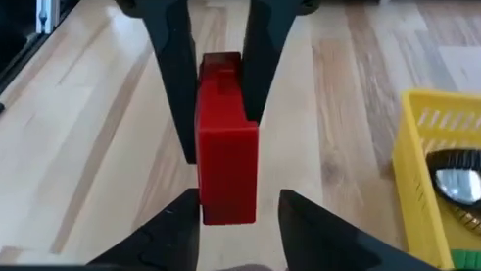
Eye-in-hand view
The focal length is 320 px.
**Question:** Keeping the yellow basket located at [450, 121] where it is, which way must the red block located at [225, 132] be moved to reach it, right or left?
**Answer:** right

**Question:** to bring the yellow basket located at [450, 121] to the red block located at [225, 132], closer to camera or farther from camera?
**Answer:** closer

**Question:** Should the gripper move down or up in the image if it needs to back off from the red block located at [225, 132]?
**Answer:** down

